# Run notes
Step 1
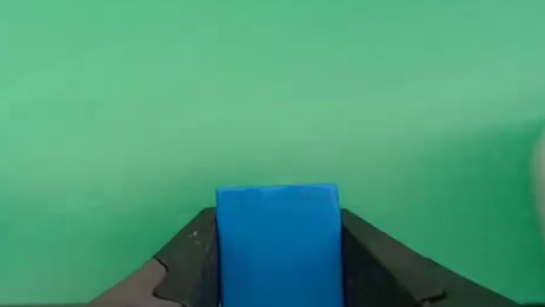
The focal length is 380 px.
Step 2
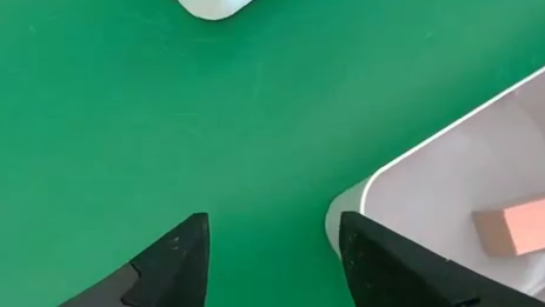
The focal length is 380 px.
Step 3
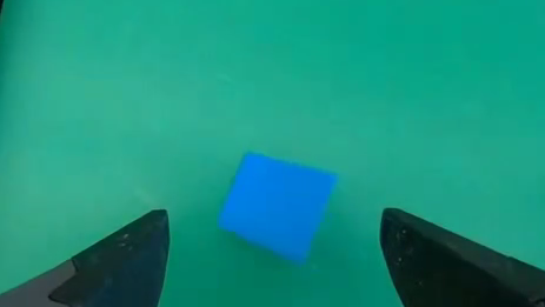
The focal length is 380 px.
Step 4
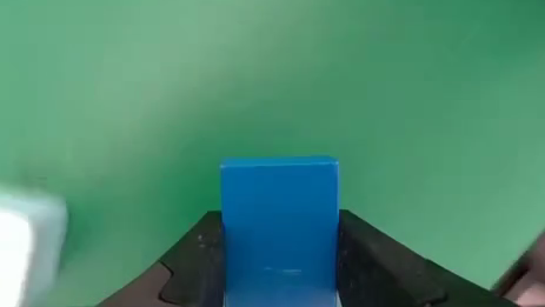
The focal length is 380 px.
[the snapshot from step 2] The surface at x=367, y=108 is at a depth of 277 millimetres.
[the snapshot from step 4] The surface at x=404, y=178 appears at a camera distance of 154 millimetres.
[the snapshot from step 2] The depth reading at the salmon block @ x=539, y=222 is 249 millimetres.
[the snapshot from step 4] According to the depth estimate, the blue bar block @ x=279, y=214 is 90 millimetres from the camera.
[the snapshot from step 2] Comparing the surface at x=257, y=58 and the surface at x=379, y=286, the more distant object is the surface at x=257, y=58.
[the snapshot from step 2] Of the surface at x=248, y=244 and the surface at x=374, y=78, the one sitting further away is the surface at x=374, y=78.
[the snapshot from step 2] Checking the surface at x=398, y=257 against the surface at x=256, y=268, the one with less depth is the surface at x=398, y=257.
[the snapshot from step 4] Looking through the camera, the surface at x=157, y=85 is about 132 millimetres away.
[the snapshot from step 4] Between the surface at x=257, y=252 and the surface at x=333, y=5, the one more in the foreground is the surface at x=257, y=252.
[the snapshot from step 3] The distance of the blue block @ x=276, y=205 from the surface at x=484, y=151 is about 82 millimetres.
